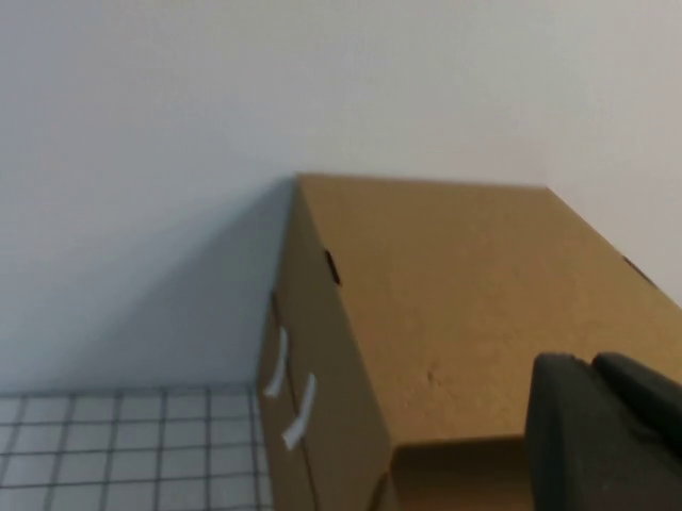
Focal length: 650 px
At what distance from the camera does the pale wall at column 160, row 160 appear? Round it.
23 inches
